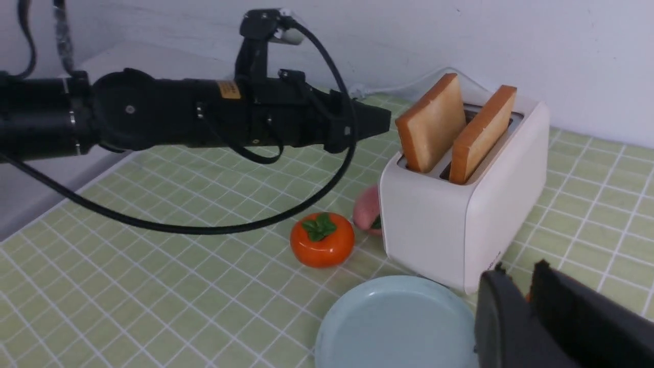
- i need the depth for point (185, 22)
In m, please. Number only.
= 1.305
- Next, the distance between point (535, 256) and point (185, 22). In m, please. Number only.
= 1.132
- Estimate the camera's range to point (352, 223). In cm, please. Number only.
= 71.0
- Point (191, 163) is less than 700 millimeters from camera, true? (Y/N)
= N
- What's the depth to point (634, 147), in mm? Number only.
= 694
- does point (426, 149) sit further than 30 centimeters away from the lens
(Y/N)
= Y
